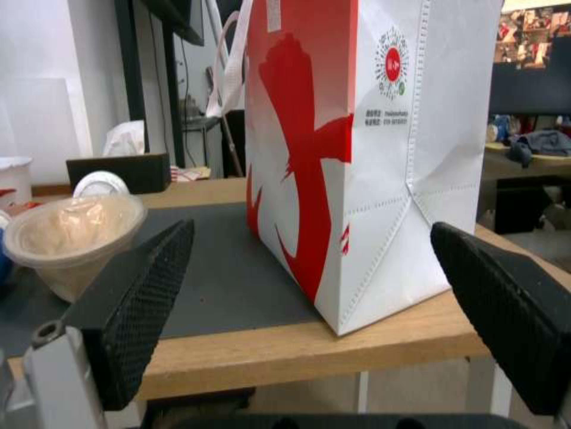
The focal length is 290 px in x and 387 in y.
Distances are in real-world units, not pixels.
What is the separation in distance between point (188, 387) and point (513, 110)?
1459 mm

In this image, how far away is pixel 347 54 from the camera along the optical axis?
0.667 feet

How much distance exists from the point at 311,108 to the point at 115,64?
92.2 centimetres

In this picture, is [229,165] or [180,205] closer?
[180,205]

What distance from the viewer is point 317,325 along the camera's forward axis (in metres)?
0.276

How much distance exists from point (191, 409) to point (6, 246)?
1021 mm

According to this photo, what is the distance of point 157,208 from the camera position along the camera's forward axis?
0.635 meters

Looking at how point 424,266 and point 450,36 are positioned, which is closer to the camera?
point 450,36

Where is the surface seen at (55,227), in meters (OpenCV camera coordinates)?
(-0.315, 0.012, 0.388)

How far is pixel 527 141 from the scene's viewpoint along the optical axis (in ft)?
3.522

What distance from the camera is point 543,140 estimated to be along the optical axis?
1.058m

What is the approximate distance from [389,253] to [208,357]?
17.3cm

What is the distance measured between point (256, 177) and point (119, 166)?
0.493m

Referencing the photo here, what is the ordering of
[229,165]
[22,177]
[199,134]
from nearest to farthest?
[22,177] → [199,134] → [229,165]

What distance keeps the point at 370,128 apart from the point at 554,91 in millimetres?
1386

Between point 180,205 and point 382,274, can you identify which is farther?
point 180,205

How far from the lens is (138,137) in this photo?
2.482 feet

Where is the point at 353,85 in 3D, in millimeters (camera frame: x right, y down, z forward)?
(48, -71, 208)

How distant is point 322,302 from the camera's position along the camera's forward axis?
0.271m

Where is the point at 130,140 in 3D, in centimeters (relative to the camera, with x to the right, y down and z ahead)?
(-41.2, -15.0, 75.6)

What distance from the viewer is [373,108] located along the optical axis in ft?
0.719

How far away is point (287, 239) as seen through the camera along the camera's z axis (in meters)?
0.332

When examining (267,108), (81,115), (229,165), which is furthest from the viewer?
(229,165)
